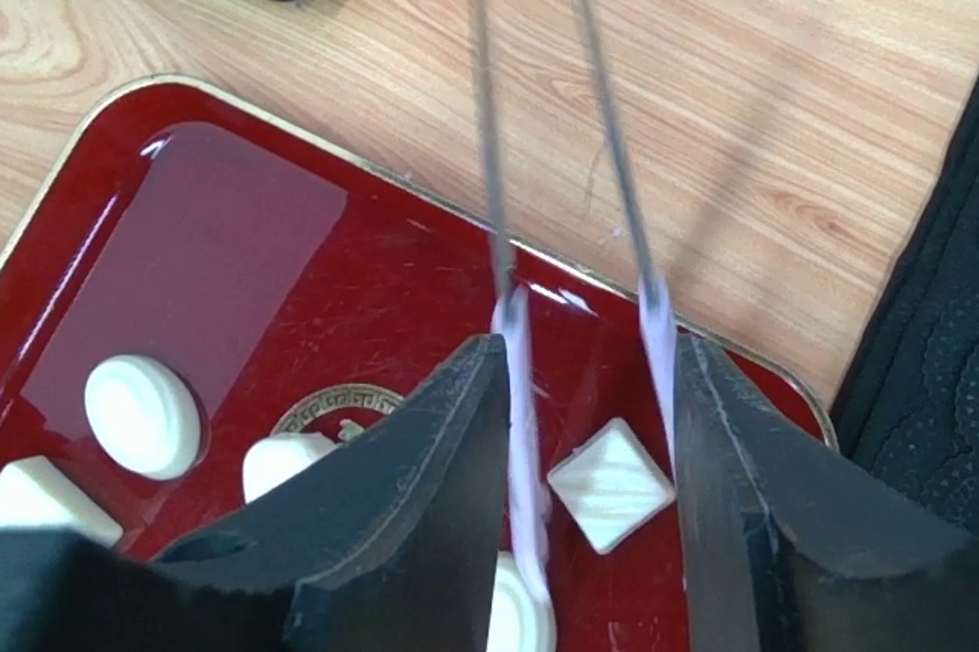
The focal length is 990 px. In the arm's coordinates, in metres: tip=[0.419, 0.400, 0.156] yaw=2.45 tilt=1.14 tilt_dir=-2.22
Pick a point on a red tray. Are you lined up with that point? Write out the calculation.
Red tray: at (218, 252)
Where the gripper would land if it went straight down: (631, 428)
Offset right in the image ≈ -0.124 m
Offset up in the image ≈ 0.054 m
Image right, in the arm's axes = (cos(yaw), sin(yaw)) = (cos(2.45), sin(2.45)) = (-0.770, 0.638)
Image up, in the arm's axes = (-sin(yaw), cos(yaw)) = (-0.638, -0.770)
Move = offset right × image right + offset up × image up = -0.124 × (-0.770, 0.638) + 0.054 × (-0.638, -0.770) = (0.061, -0.121) m
Goal = tip + move = (0.419, 0.400) + (0.061, -0.121) = (0.480, 0.279) m
Distance to move = √(0.061² + (-0.121)²) = 0.136 m
Lined up (within 0.02 m)? 0.136 ≥ 0.02, so no
